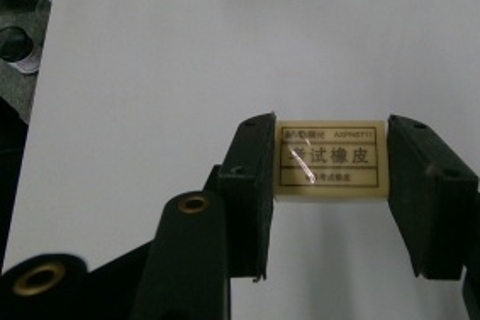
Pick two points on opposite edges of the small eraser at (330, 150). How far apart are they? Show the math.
Physical size ≈ 1.9 cm
Opposite edges: (330, 121), (330, 198)
Size in pixels = 198 − 121 = 77 px
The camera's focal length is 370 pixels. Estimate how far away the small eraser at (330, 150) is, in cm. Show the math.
Distance from the camera = focal length × physical size ÷ size in pixels = 370 × 1.9 ÷ 77 = 9.1 cm
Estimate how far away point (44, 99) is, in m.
0.184
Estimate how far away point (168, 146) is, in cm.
17.2
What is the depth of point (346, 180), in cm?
8.5
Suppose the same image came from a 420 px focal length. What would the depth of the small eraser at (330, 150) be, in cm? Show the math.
Distance from the camera = focal length × physical size ÷ size in pixels = 420 × 1.9 ÷ 77 = 10.4 cm
